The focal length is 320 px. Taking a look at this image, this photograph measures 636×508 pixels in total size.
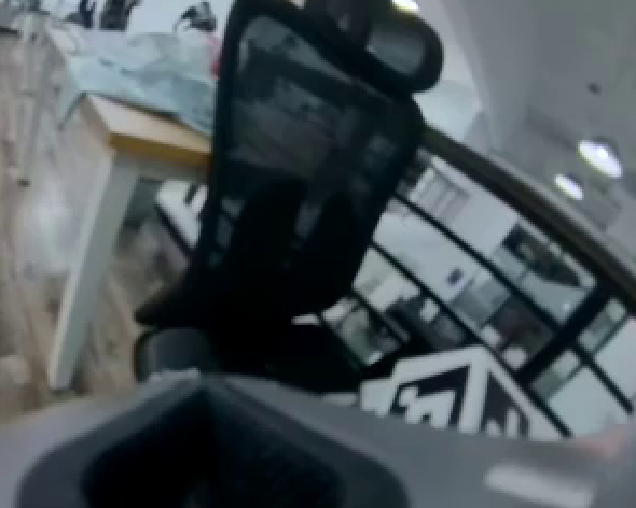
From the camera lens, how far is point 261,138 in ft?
1.459

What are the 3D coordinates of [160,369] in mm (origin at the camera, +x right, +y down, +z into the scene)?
(-138, 112, 269)

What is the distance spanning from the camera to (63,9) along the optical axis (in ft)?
9.484

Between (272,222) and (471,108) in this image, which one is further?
(471,108)

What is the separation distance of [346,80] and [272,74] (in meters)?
0.155

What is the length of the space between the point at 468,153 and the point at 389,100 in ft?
1.414

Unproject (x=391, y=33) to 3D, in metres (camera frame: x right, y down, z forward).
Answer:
(0.161, -0.396, 0.548)

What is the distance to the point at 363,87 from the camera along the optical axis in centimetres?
55.2

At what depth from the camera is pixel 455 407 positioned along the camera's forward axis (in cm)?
14.6

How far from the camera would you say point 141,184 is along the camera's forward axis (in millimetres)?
1263

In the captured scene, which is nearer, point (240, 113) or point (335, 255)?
point (240, 113)

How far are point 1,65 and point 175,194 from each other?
2.721 meters

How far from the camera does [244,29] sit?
0.357 m

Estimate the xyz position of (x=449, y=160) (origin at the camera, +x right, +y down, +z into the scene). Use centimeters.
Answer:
(39.1, -26.0, 95.7)

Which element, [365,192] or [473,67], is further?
[473,67]

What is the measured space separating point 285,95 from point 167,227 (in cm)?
129.8

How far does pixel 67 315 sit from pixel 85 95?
42.1 cm

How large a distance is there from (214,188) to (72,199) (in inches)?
51.50

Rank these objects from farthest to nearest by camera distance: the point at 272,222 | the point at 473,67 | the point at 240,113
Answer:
the point at 473,67 > the point at 272,222 > the point at 240,113

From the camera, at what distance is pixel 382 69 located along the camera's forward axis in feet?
1.849

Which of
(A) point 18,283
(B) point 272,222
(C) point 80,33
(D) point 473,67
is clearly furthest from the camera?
(D) point 473,67

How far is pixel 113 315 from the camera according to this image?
3.062 ft

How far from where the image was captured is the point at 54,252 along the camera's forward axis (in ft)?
3.081
